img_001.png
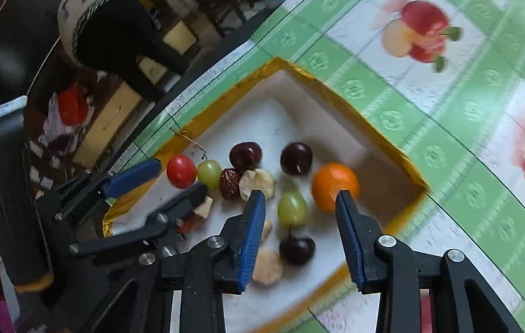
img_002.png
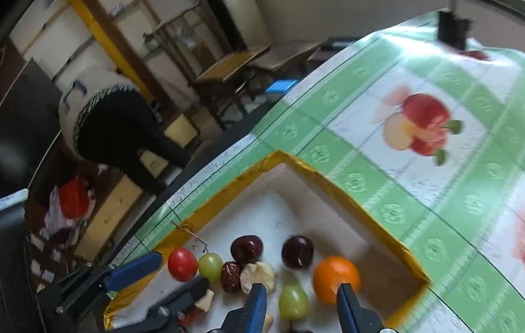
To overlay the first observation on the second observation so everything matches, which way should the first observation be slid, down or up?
down
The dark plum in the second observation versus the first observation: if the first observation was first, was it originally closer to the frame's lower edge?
no
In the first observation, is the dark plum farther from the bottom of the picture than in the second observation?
yes
